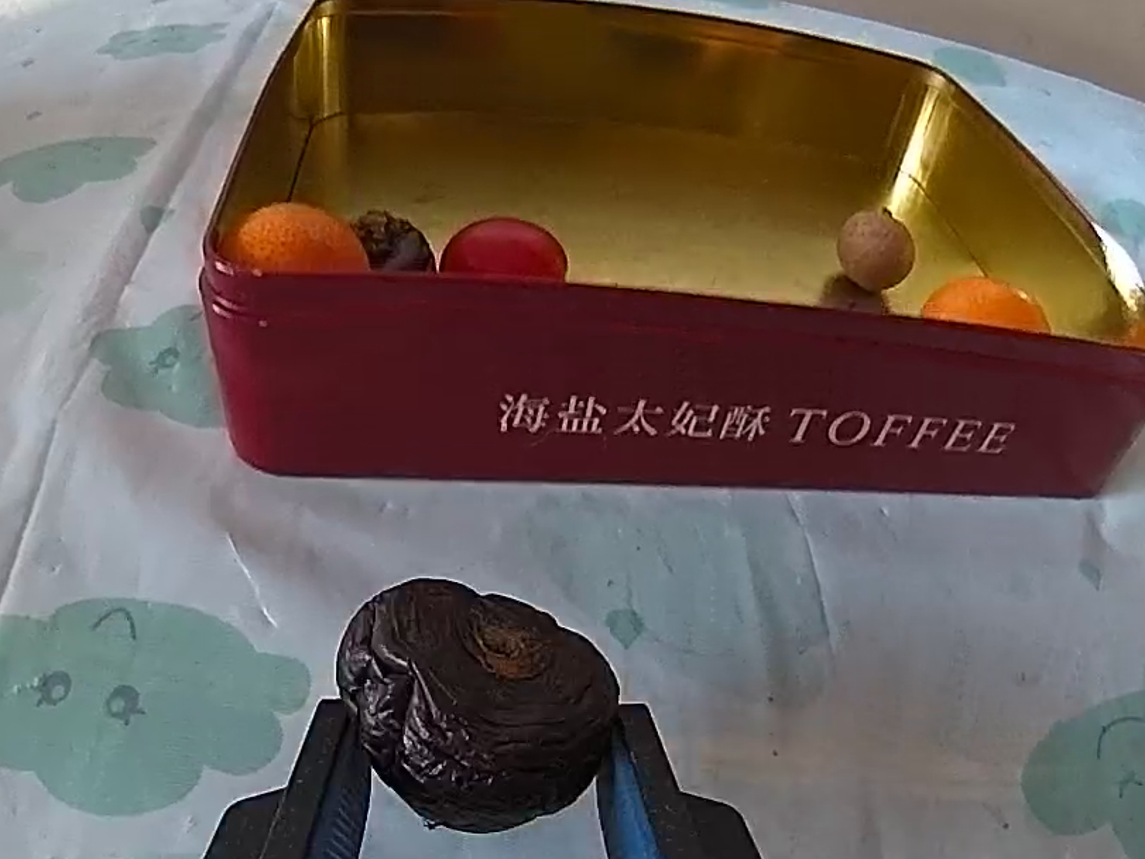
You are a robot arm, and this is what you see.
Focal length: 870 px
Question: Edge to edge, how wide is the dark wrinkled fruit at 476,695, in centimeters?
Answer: roughly 4 centimeters

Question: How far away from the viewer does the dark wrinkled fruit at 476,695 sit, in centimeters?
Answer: roughly 11 centimeters

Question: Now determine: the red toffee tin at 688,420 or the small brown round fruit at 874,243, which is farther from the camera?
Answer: the small brown round fruit

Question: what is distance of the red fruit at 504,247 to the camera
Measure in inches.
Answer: roughly 8 inches

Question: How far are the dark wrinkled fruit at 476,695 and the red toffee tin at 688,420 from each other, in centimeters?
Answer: roughly 9 centimeters

